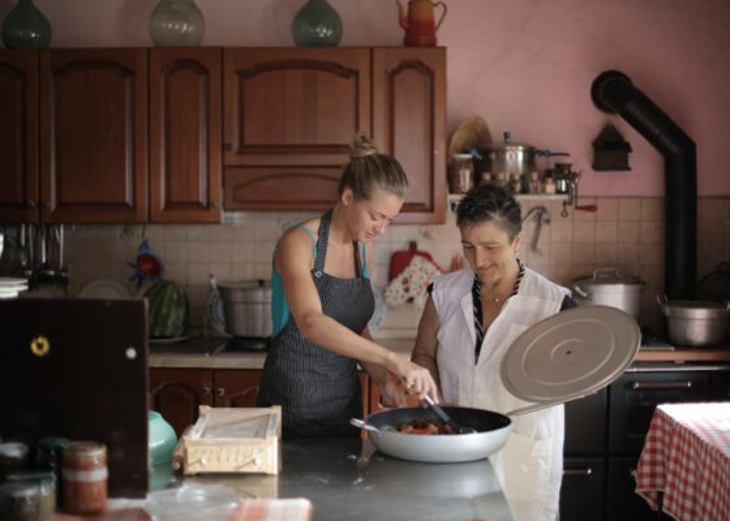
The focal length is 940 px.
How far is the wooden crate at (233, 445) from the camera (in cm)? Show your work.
Edge pixels: (173, 452), (280, 452)
True size ≈ 22.4 cm
Size in the image = 280 − 173 = 107 px
Distance from the camera = focal length × true size / size in the image = 940 × 22.4 / 107 = 196.8 cm
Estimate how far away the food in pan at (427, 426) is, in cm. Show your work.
Edge pixels: (397, 429), (457, 430)
True size ≈ 13.9 cm
Size in the image = √((457 − 397)² + (430 − 429)²) = 60 px
Distance from the camera = focal length × true size / size in the image = 940 × 13.9 / 60 = 217.8 cm
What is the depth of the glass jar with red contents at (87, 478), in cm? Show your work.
Edge pixels: (84, 441), (84, 514)
True size ≈ 13.0 cm
Size in the image = 514 − 441 = 73 px
Distance from the camera = focal length × true size / size in the image = 940 × 13.0 / 73 = 167.4 cm
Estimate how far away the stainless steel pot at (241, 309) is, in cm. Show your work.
Edge pixels: (244, 280), (244, 337)
True size ≈ 24.5 cm
Size in the image = 337 − 280 = 57 px
Distance from the camera = focal length × true size / size in the image = 940 × 24.5 / 57 = 404.0 cm
